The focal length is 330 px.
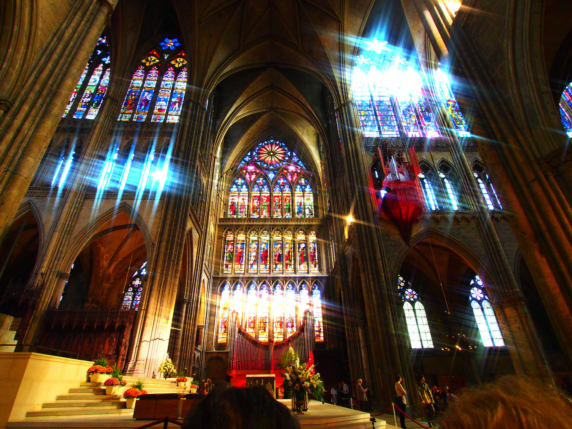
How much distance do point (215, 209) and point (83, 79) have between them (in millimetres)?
10733

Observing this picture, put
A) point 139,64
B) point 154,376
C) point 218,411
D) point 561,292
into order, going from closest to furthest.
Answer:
1. point 218,411
2. point 561,292
3. point 154,376
4. point 139,64

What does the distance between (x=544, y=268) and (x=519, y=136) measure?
7.97 ft

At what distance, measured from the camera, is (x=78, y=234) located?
540 inches

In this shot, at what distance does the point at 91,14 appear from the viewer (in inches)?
297

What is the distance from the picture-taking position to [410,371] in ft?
35.1

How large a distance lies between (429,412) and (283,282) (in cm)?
1339

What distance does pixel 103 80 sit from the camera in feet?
61.0

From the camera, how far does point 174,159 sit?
15.7 meters

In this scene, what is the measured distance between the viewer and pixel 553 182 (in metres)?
5.36

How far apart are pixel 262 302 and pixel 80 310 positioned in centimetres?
1077

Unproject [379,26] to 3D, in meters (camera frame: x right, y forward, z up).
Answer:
(5.53, 19.30, 11.09)

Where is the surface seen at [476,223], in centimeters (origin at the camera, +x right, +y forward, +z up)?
(774, 1329, -35)

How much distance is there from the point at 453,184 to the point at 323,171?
1132cm

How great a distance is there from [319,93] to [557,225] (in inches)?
779

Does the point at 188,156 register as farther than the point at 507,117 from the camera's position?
Yes

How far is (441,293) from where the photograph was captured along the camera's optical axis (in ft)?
57.5

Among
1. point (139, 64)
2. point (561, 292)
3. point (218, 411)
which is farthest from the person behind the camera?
point (139, 64)

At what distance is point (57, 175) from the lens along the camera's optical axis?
14875mm

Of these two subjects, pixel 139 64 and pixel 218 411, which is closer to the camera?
pixel 218 411

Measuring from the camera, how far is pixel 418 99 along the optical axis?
17578mm

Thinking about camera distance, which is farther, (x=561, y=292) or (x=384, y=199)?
(x=384, y=199)

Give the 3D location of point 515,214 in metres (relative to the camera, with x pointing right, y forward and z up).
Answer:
(4.08, 5.80, 0.00)
